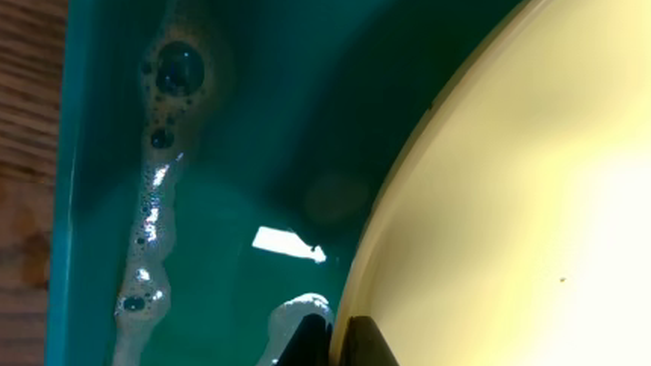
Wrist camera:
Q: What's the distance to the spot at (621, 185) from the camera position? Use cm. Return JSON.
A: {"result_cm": 10.1}
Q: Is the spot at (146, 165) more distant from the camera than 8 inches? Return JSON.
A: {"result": false}
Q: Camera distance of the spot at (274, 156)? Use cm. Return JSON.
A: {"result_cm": 10.5}
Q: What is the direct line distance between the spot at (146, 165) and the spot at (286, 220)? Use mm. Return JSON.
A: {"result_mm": 32}
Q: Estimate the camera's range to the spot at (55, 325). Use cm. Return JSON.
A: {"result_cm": 12.6}
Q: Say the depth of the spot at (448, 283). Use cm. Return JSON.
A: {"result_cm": 10.4}
